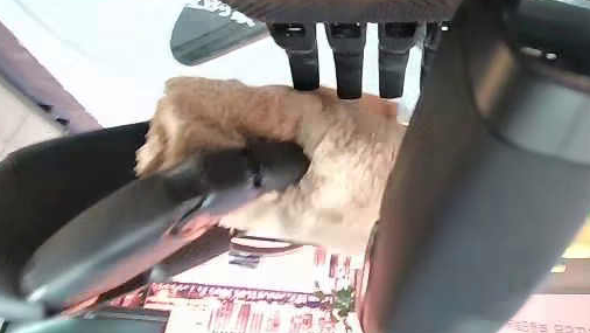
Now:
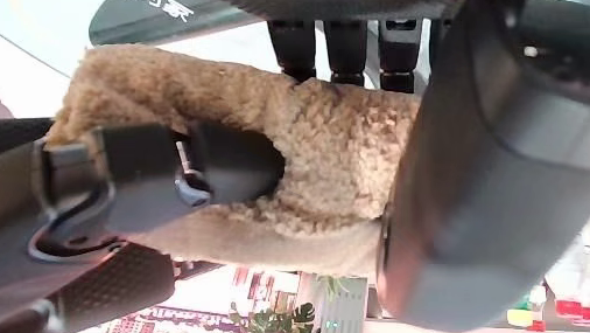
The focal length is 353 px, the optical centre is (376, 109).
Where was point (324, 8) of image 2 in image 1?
on the gripper
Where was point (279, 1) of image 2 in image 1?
on the gripper
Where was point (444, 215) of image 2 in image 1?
on the gripper
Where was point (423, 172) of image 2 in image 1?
on the gripper
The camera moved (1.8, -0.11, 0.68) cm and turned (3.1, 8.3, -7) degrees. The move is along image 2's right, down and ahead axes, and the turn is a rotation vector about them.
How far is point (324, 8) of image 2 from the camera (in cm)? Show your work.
In image 1: it moves with the camera, so can't triangulate
Estimated depth ≈ 8.4 cm
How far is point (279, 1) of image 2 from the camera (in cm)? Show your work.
In image 1: it moves with the camera, so can't triangulate
Estimated depth ≈ 7.9 cm
